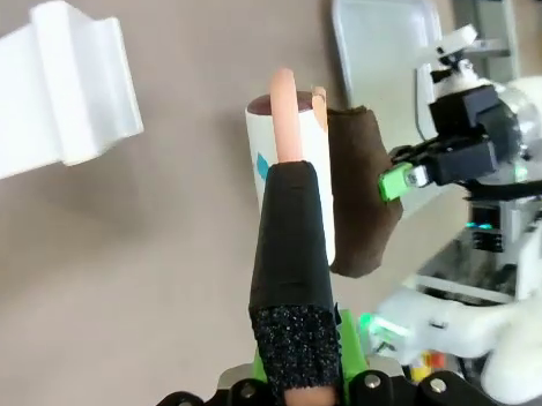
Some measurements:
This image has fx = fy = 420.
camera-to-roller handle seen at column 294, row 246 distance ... 11.4 centimeters
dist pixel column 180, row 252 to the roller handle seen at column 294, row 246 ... 31.8 centimeters
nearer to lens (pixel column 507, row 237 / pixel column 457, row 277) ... pixel column 507, row 237
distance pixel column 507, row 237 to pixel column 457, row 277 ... 49.4 centimeters
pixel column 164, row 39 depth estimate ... 38.1 centimeters
